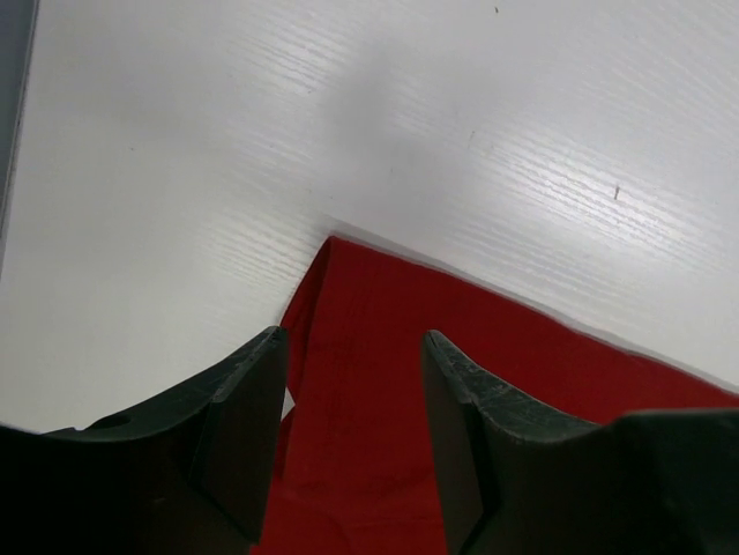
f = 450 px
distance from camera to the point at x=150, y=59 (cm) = 20.2
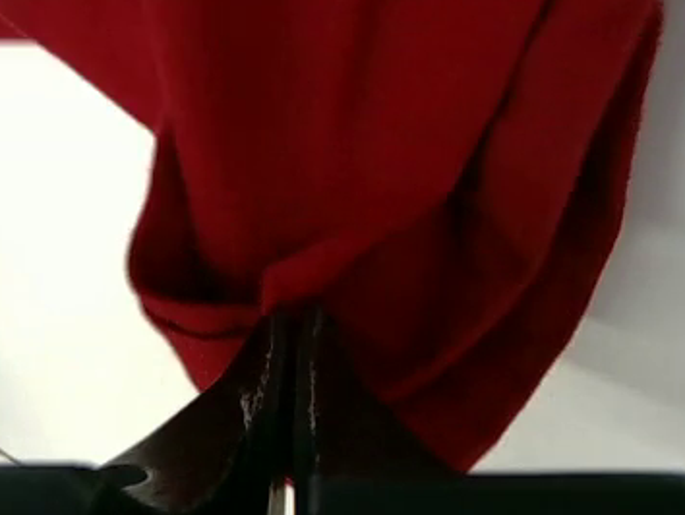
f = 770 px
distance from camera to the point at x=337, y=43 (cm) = 14.1
